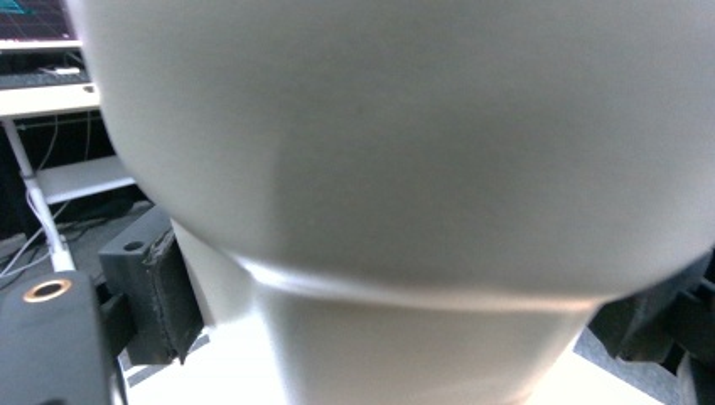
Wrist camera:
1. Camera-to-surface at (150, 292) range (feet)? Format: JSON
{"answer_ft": 0.2}
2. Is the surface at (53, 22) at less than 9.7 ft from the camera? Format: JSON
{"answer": true}
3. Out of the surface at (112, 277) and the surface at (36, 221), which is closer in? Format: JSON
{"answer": "surface at (112, 277)"}
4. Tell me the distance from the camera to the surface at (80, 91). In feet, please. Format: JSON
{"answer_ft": 4.1}
